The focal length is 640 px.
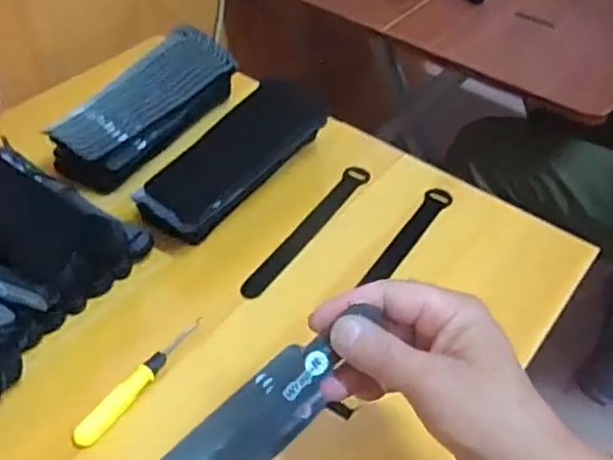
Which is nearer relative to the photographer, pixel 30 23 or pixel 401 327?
pixel 401 327

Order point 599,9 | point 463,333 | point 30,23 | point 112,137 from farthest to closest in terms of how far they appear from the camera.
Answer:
1. point 599,9
2. point 30,23
3. point 112,137
4. point 463,333

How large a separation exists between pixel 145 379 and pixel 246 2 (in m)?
0.683

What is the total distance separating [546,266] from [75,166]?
46.2cm

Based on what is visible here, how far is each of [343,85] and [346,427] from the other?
617 mm

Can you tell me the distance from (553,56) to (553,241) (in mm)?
313

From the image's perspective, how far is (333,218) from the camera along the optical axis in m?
0.613

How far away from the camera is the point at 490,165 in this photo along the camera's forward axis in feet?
2.725

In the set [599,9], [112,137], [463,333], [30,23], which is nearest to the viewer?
[463,333]

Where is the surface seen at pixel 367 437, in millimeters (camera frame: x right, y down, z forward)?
(46, 157, 484)

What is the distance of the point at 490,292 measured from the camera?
619 millimetres

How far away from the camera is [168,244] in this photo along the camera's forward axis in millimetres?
583

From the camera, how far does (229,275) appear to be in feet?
1.983

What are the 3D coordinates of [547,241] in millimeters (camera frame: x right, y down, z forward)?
(227, 10, 603)

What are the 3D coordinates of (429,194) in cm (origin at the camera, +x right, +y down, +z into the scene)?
(12.1, -3.5, 63.2)

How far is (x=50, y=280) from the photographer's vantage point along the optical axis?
478mm

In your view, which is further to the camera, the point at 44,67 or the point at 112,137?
the point at 44,67

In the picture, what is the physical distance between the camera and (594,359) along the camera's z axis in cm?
104.4

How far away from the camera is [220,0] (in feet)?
3.091

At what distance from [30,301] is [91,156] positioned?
156mm

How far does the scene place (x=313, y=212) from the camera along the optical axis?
0.624 metres

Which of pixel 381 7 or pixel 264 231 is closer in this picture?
pixel 264 231
